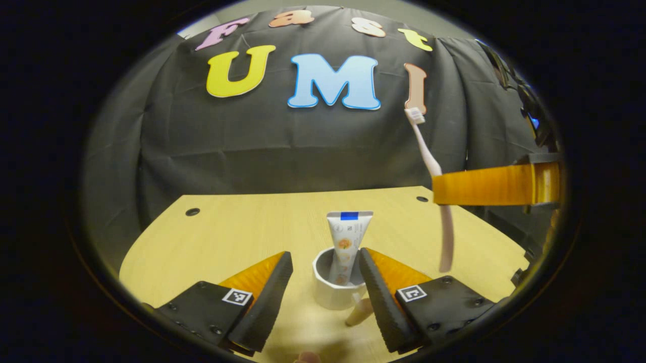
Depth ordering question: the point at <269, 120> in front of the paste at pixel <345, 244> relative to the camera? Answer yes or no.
No
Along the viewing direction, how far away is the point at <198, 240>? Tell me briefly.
Looks like 297 mm.
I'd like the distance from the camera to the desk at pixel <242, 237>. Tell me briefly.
344 mm, roughly.
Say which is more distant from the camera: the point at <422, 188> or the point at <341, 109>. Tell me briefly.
The point at <422, 188> is farther.
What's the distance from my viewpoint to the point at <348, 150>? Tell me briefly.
It's 617 mm away.
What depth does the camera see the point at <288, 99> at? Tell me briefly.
Around 508 mm.
